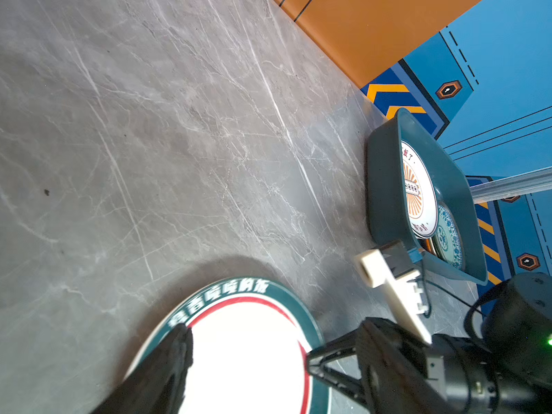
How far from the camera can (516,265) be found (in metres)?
0.68

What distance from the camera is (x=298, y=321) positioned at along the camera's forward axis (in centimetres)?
24.5

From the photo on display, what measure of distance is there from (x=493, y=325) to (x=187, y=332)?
0.831 ft

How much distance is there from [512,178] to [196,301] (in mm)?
961

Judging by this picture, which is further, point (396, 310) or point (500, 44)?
point (500, 44)

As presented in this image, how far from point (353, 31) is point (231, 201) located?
402mm

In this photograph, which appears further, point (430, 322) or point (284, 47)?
point (430, 322)

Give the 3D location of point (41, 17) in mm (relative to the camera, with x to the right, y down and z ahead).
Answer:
(-183, -139, 177)

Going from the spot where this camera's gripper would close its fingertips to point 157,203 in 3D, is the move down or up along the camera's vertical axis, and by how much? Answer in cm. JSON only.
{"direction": "up", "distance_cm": 5.2}

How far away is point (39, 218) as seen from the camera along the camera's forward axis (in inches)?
6.06

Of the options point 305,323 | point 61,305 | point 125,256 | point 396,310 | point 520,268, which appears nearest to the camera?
point 61,305

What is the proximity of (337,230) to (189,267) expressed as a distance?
8.42 inches

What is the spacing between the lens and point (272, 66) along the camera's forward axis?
0.33 metres

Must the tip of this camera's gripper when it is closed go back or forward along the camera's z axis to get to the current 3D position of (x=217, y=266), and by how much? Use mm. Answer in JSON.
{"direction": "forward", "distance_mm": 125}

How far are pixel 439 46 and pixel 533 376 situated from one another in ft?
1.60

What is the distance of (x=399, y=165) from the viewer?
0.35m

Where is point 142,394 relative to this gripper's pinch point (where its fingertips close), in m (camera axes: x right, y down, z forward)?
(-0.032, -0.005, -0.036)

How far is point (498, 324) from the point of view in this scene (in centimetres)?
19.6

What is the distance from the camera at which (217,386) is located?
0.19 meters

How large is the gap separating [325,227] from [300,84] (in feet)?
0.70

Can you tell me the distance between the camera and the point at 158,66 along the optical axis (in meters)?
0.23

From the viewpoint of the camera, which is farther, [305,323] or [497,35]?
[497,35]

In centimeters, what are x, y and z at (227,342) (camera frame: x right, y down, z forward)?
(-4.3, 11.1, 20.5)

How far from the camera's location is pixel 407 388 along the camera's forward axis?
2.60 inches

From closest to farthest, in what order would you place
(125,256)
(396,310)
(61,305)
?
(61,305) → (125,256) → (396,310)

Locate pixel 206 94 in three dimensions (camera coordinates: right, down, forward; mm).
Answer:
(-76, -115, 253)

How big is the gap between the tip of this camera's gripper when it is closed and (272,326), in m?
0.15
